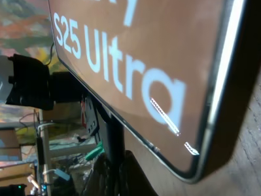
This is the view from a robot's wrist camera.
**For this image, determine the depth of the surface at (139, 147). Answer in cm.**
30.2 cm

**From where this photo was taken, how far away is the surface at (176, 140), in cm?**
4.0 cm

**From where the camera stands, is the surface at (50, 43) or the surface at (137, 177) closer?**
The surface at (137, 177)

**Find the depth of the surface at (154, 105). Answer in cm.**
4.3 cm

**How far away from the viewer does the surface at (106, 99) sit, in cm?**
6.0 cm

